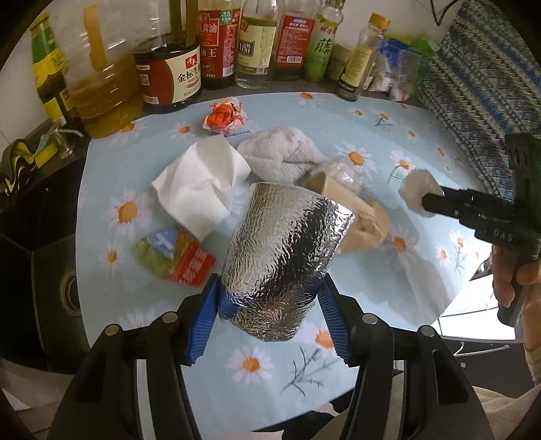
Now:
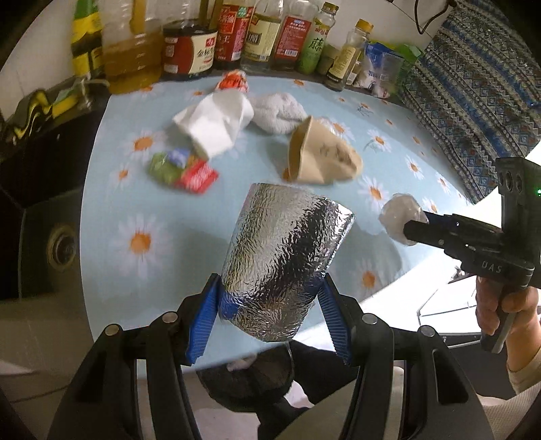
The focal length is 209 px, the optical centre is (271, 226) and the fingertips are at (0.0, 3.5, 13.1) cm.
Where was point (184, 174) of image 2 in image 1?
[174, 269]
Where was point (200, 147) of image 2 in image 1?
[187, 231]
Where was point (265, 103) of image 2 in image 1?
[264, 149]
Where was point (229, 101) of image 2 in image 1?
[216, 155]
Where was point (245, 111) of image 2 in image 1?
[238, 171]
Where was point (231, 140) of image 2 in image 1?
[226, 209]
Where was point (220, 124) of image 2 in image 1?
[209, 190]
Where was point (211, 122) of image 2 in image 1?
[197, 190]
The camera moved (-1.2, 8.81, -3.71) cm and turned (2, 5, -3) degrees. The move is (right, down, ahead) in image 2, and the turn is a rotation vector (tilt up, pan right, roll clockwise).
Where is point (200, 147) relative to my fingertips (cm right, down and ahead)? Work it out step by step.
Same point in image 1: (187, 231)
Lens distortion: too large to triangulate
Depth ≈ 20.3 cm
Right of the camera ≈ -7.6 cm
Down from the camera ≈ -8.4 cm
Offset = (right, down, depth) − fingertips = (-7.6, -8.4, 20.3) − (0.0, 3.5, 13.1) = (-7.6, -11.9, 7.2) cm
Between the fingers? no
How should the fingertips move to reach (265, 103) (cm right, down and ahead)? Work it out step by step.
Same point in image 1: (264, 149)
Lens distortion: too large to triangulate
Depth ≈ 23.4 cm
Right of the camera ≈ -0.8 cm
Down from the camera ≈ -15.7 cm
Offset = (right, down, depth) − fingertips = (-0.8, -15.7, 23.4) − (0.0, 3.5, 13.1) = (-0.8, -19.2, 10.3) cm
Between the fingers? no
